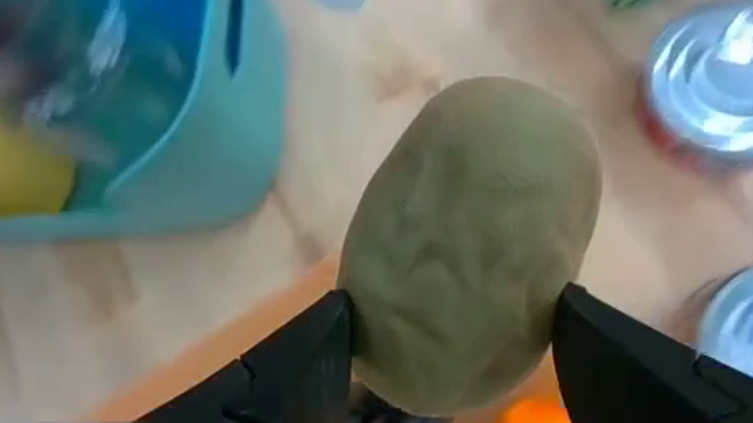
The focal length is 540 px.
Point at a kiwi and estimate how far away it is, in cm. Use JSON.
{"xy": [471, 231], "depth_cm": 10.4}
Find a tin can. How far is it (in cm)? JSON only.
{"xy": [740, 76], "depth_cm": 26.3}
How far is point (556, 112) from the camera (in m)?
0.111
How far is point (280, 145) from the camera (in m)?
0.323
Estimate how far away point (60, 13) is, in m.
0.171
